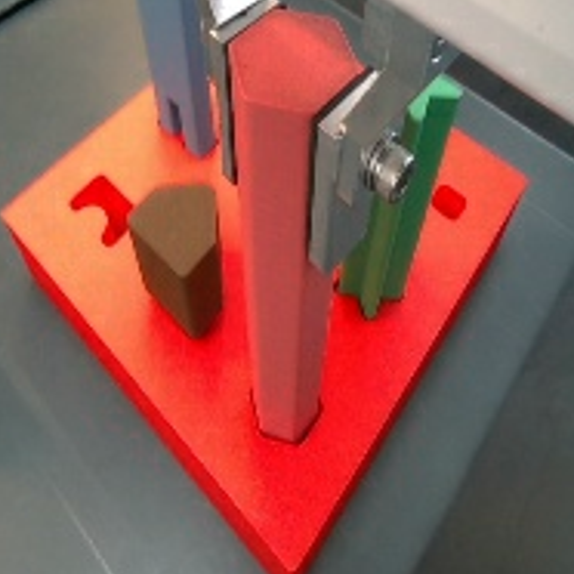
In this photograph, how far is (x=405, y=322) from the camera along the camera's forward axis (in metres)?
0.256

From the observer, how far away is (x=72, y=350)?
29.8 centimetres

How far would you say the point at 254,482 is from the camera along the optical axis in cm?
21.6

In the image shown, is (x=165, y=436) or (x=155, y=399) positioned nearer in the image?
(x=155, y=399)

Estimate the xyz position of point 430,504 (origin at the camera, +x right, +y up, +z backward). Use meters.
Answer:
(0.078, -0.089, -0.264)

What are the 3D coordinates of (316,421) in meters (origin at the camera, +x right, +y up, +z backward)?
(0.014, -0.048, -0.229)

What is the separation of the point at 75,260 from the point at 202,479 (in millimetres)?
116

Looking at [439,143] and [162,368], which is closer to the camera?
[439,143]

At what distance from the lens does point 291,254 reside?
0.148 meters

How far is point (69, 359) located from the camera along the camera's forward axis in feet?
0.968

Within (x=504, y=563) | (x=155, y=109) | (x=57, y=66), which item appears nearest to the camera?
(x=504, y=563)

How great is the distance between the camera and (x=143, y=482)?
0.865 ft

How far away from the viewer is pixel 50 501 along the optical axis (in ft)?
0.844

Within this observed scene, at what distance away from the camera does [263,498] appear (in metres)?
0.213

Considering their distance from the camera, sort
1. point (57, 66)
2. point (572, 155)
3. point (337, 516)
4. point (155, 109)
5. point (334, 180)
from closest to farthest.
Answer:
point (334, 180) → point (337, 516) → point (155, 109) → point (572, 155) → point (57, 66)

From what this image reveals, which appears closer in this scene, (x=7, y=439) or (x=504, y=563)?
(x=504, y=563)

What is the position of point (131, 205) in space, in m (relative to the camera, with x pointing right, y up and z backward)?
(-0.095, 0.037, -0.291)

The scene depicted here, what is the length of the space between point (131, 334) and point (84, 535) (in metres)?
0.085

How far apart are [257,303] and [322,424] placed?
7.9 centimetres

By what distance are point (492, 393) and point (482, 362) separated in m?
0.016

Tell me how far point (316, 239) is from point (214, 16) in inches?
2.13

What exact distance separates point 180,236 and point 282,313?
2.64 inches

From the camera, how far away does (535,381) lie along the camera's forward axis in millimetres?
280
